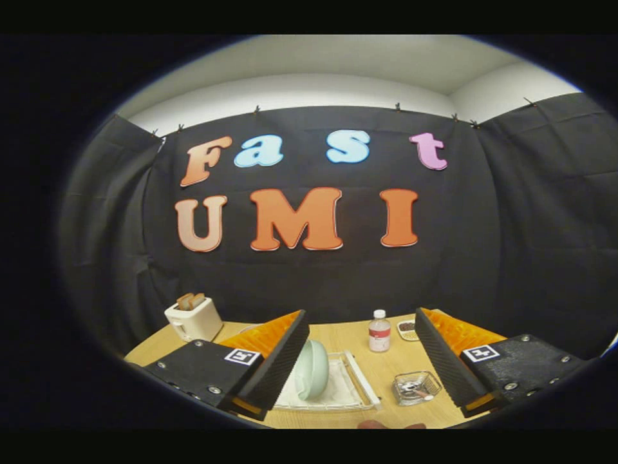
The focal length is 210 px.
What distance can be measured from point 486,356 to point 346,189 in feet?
2.545

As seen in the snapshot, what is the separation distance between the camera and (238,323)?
2.449ft

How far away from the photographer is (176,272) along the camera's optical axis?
86.4 centimetres

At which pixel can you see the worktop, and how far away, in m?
[388,374], 0.385 m

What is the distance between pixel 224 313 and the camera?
841mm

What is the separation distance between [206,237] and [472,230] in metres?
1.156

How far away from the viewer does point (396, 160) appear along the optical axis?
75.8 centimetres

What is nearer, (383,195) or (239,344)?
(239,344)

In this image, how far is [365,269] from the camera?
0.779 m

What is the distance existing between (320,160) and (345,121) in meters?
0.234

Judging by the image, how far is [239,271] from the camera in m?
0.828

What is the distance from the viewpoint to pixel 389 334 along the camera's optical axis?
0.456 m

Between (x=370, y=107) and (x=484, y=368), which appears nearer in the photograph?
(x=484, y=368)

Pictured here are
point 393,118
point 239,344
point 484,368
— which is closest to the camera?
point 484,368

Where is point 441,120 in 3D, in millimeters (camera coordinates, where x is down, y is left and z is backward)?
(-635, -591, -732)

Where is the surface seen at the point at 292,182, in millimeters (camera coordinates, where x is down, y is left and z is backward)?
(-219, 69, -796)

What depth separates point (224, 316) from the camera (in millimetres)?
840

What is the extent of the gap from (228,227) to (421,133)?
0.944m
